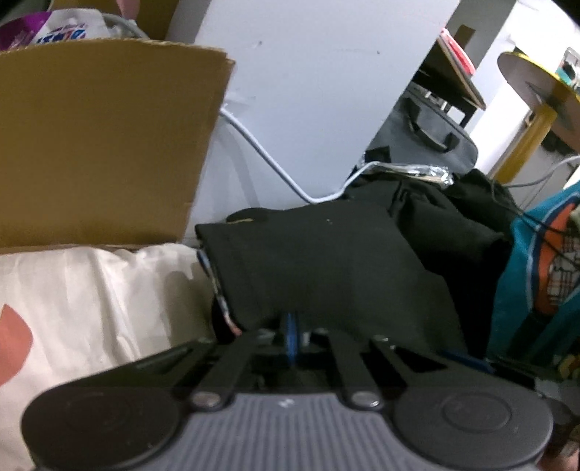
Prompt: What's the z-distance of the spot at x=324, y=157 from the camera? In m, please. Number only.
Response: 0.326

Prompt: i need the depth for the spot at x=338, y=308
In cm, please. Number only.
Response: 18.2

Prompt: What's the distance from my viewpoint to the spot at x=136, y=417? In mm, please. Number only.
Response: 44

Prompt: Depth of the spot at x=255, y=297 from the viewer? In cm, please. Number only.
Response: 16.0

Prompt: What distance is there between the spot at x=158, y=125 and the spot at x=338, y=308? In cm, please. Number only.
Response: 19.3

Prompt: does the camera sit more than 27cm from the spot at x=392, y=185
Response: Yes.

